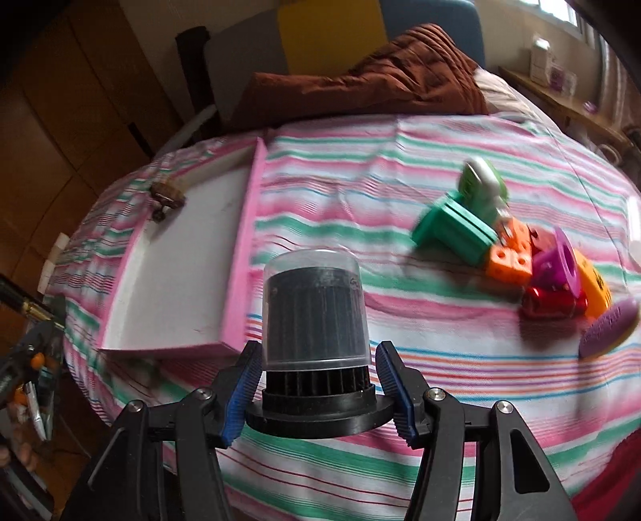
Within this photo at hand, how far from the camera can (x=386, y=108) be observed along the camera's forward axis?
12.92 inches

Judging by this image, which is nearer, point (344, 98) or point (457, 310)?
point (457, 310)

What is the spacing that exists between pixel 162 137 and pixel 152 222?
4.019 feet

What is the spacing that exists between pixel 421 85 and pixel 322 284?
0.456 metres

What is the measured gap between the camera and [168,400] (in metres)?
0.166

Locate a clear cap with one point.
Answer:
(314, 313)

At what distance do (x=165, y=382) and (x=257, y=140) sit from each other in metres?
0.326

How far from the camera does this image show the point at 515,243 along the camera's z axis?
0.521ft

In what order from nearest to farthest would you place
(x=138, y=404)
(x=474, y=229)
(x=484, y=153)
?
(x=138, y=404), (x=474, y=229), (x=484, y=153)

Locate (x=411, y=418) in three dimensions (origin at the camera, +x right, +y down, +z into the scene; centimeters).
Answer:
(3.0, 4.5, 6.7)

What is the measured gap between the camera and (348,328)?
91mm

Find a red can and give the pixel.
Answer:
[553, 303]

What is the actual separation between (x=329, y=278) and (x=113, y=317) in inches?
10.88

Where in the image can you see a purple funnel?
(561, 265)

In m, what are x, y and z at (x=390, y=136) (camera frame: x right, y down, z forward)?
(0.101, -0.204, 0.296)

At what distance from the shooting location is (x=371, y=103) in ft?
1.061

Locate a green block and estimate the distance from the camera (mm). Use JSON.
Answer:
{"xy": [452, 233], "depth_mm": 173}

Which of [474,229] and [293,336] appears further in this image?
[474,229]

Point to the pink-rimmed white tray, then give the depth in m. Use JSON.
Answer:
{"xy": [244, 257], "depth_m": 0.202}

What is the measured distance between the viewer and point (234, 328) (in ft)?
0.539

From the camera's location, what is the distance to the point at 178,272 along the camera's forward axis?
0.240m

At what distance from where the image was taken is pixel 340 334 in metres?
0.089
